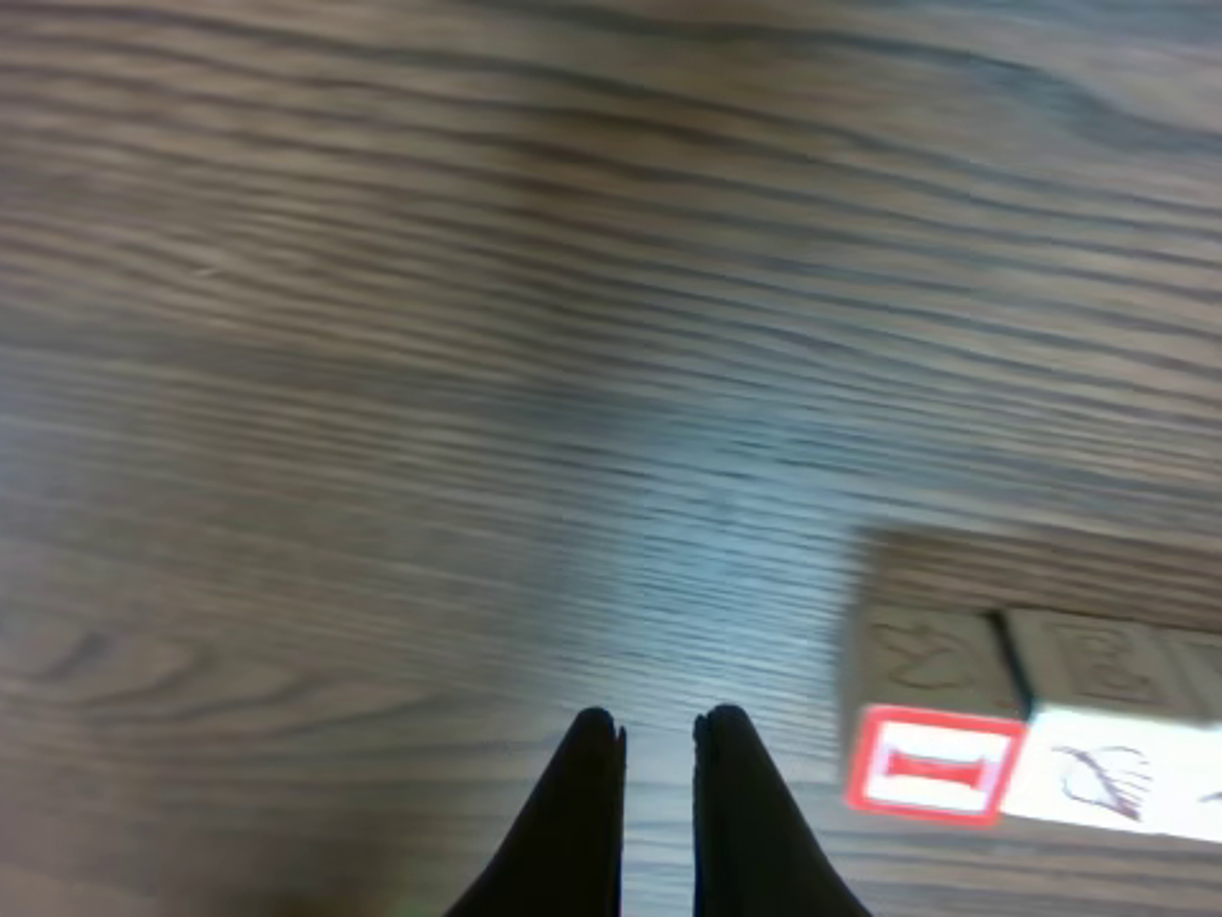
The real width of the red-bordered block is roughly 0.029 m.
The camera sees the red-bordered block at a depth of 0.157 m.
